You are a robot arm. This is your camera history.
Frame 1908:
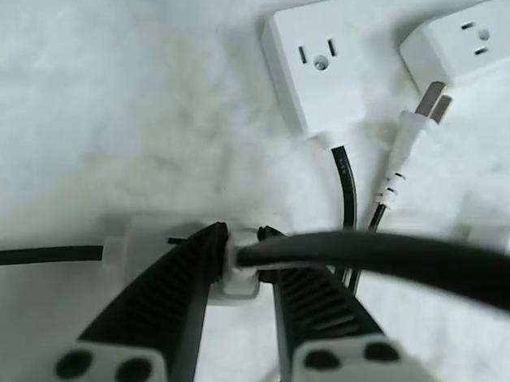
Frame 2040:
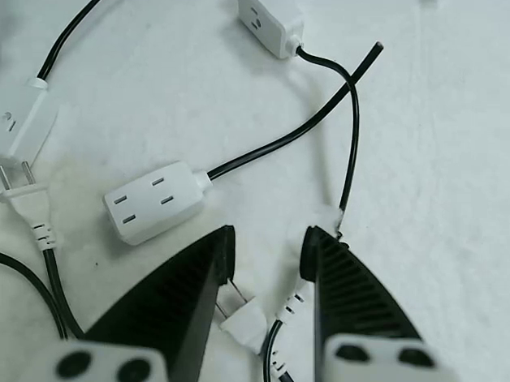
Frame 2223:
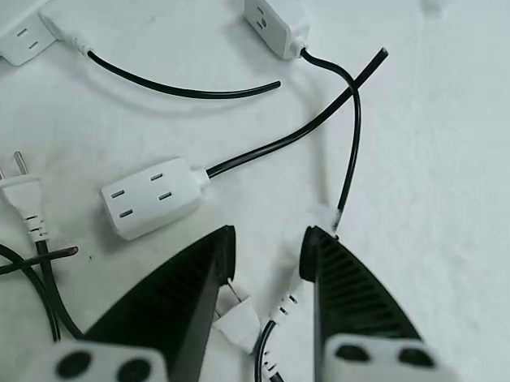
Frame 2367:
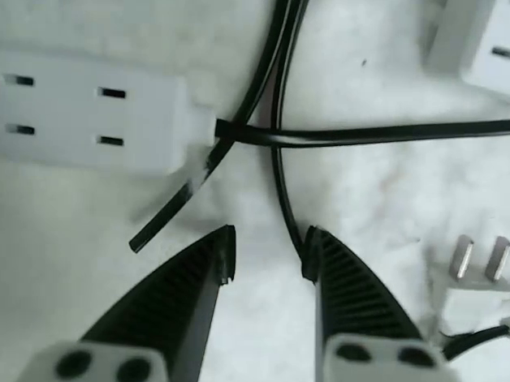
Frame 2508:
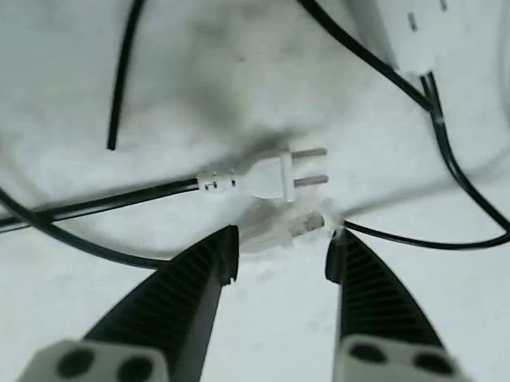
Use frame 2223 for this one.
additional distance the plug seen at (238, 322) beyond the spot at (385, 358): 10.4 cm
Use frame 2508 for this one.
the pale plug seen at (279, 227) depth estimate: 17.6 cm
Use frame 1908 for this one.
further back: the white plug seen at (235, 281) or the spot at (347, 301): the white plug seen at (235, 281)
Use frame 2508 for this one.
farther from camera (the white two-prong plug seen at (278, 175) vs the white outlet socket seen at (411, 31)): the white two-prong plug
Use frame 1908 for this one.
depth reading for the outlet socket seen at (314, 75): 14.5 cm
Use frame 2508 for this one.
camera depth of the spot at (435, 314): 25.1 cm
